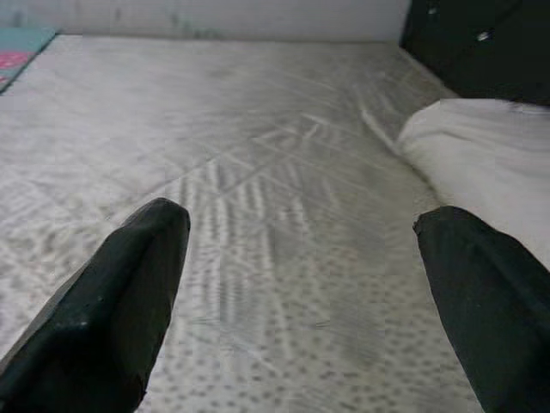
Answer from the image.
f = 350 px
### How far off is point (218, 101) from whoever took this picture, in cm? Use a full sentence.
In camera coordinates, point (218, 101) has a depth of 93.8 cm.

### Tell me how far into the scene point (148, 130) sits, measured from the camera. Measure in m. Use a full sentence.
From the viewpoint of this photo, point (148, 130) is 0.807 m away.

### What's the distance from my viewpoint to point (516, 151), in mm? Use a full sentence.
Along the camera's viewing axis, point (516, 151) is 568 mm out.

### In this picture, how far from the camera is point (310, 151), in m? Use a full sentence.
In camera coordinates, point (310, 151) has a depth of 0.796 m.

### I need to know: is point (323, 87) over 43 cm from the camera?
Yep

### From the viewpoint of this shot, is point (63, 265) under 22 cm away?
Nope

